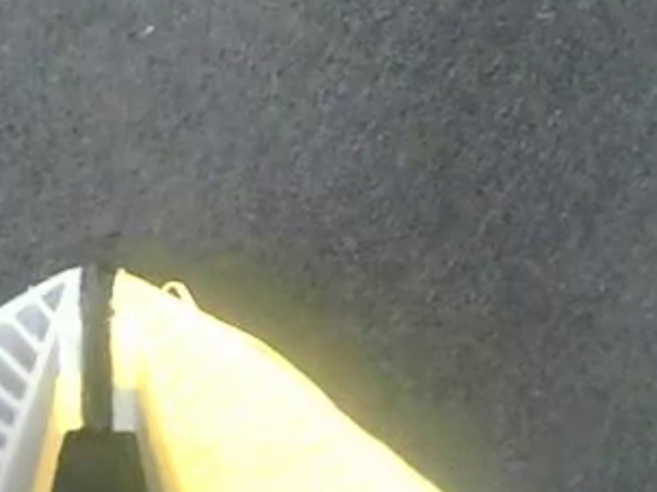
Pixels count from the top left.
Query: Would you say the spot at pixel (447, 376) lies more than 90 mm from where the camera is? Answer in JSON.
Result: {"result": true}
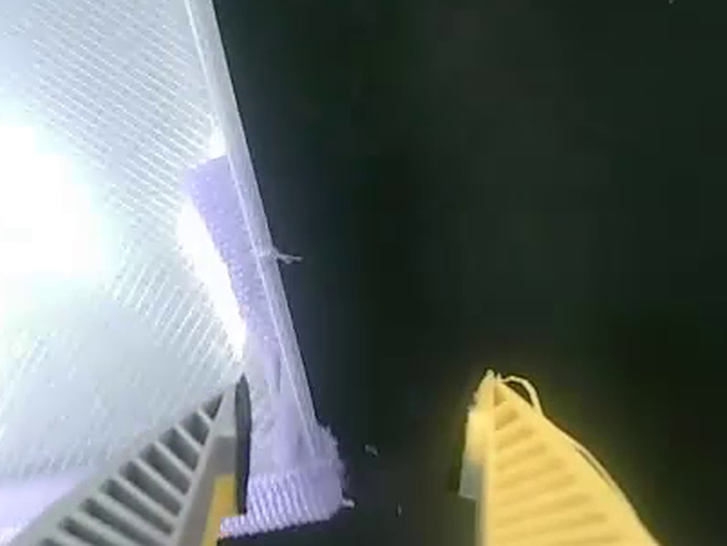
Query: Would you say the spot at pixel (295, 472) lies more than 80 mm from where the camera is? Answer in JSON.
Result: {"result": true}
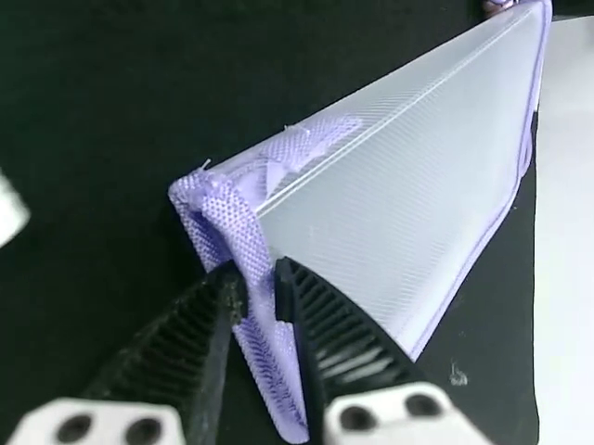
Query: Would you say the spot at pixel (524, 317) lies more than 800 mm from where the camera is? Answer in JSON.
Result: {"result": false}
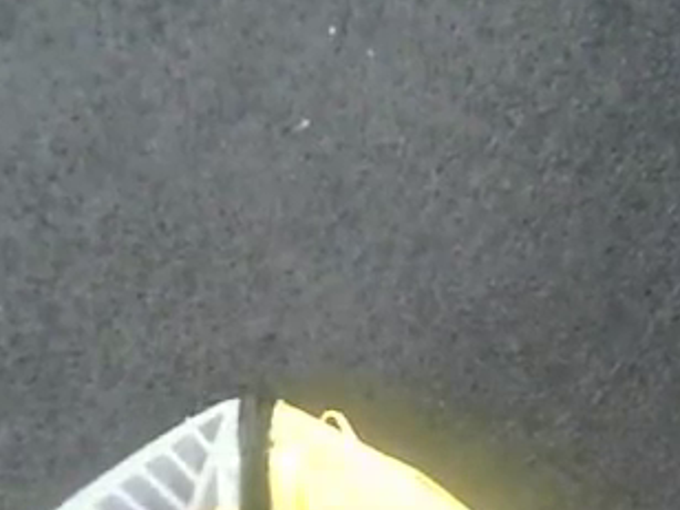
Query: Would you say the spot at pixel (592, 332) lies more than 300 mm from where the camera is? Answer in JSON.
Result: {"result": false}
